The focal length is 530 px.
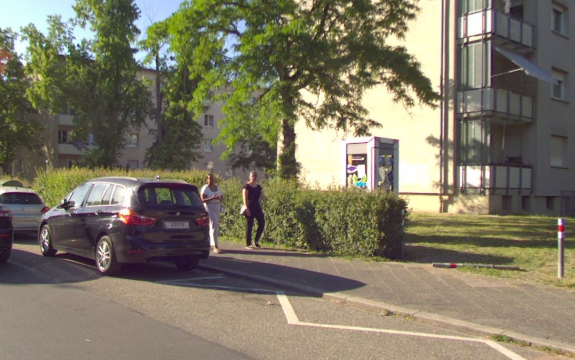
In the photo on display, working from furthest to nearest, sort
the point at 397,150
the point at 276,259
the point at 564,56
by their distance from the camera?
the point at 564,56 > the point at 397,150 > the point at 276,259

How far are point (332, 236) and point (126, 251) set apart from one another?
480 cm

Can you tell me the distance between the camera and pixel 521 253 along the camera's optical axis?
1137 cm

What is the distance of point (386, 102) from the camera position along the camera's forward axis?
73.6 feet

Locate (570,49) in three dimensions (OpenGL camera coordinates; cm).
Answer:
(1176, 535, -2462)

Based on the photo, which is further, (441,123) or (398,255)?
(441,123)

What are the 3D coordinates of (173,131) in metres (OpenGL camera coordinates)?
(-8.61, 3.54, -39.43)

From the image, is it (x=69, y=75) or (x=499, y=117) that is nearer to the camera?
(x=499, y=117)

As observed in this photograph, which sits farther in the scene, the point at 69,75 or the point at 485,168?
the point at 69,75

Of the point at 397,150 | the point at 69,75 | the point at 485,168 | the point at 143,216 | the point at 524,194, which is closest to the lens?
the point at 143,216

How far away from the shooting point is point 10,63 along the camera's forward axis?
43961mm

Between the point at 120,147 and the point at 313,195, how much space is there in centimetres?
3499

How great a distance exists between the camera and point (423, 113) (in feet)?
69.8

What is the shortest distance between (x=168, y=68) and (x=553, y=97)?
31026mm

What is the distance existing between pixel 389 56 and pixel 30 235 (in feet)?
37.1

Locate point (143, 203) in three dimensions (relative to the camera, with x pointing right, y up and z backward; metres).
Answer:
(-2.25, -0.36, -8.08)

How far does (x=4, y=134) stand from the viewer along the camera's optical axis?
41.7 metres

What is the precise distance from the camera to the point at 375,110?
74.4ft

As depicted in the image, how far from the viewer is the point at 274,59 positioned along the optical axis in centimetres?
1398

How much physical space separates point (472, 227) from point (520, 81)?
9.79 meters

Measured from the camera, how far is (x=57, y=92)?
4791 cm

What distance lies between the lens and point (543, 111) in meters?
22.6

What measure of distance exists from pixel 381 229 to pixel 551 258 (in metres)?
3.11
